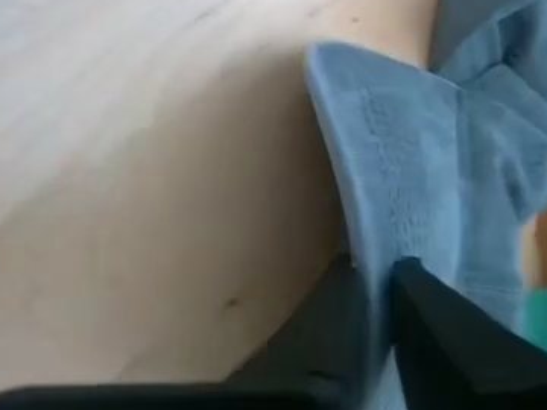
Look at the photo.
(1) Which is closer to where the photo was taken from, the spot at pixel [64, 397] or the spot at pixel [382, 280]? Reply in plain English.
Solution: the spot at pixel [64, 397]
(2) the spot at pixel [123, 284] or the spot at pixel [442, 63] nearer to camera
Reply in plain English.
Solution: It looks like the spot at pixel [123, 284] is nearer.
(3) Can you tell me which is farther away, the spot at pixel [341, 339] or the spot at pixel [157, 75]? Reply in plain English.
Solution: The spot at pixel [157, 75] lies farther out.
(4) Depth reading at the spot at pixel [190, 28]? Reply in plain English.
Solution: Approximately 13 cm.
(5) How long would a straight line from the spot at pixel [157, 75] to the spot at pixel [442, 63] be? Reply in plain English.
Solution: roughly 12 cm
(6) Report the point-to-point distance between the spot at pixel [123, 284] and the spot at pixel [382, 280]. Reply in plain English.
Solution: They're about 6 cm apart.
